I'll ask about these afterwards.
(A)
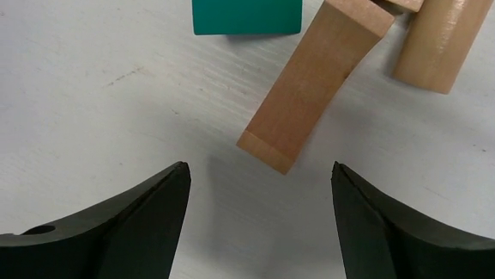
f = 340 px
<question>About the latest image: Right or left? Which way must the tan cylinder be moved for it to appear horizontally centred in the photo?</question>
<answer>left</answer>
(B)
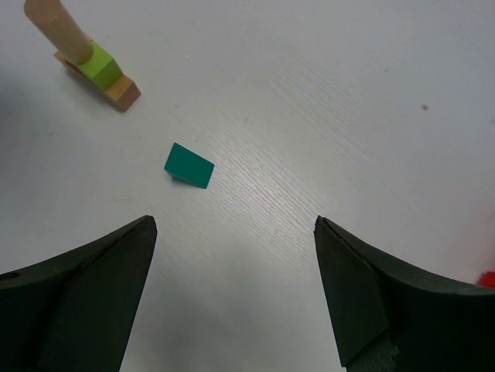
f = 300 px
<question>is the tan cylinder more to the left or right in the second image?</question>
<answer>left</answer>
